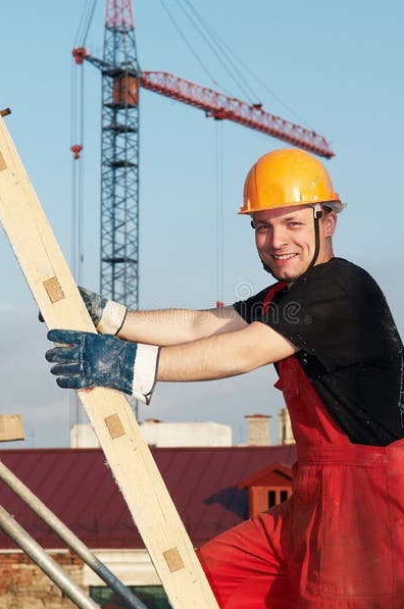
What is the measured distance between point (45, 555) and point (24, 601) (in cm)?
3625

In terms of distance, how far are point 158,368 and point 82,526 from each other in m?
43.9

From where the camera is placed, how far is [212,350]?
8.93 m

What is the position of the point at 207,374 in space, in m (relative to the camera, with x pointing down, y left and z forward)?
(0.28, -0.02, 8.96)

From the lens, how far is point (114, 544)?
169ft

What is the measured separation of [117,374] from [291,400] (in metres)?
1.16

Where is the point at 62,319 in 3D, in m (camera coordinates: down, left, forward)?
(0.06, 0.54, 8.82)

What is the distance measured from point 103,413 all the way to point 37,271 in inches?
24.8

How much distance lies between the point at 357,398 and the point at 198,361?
33.2 inches

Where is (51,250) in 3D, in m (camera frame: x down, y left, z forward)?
(-0.21, 0.59, 8.86)

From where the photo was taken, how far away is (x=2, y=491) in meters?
55.1

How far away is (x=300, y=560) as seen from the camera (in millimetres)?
9605

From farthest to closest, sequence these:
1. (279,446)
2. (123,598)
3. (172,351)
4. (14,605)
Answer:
(279,446), (14,605), (123,598), (172,351)

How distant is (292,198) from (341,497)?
128 cm

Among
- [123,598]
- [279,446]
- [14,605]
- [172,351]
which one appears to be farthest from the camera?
[279,446]

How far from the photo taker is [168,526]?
340 inches

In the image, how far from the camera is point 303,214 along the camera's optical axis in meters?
9.68

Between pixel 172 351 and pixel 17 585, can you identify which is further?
pixel 17 585

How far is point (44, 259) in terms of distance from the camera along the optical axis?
886cm

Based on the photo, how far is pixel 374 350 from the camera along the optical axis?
947 centimetres

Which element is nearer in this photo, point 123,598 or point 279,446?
point 123,598

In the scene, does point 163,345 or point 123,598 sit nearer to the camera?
point 163,345

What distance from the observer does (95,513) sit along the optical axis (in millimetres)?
52985
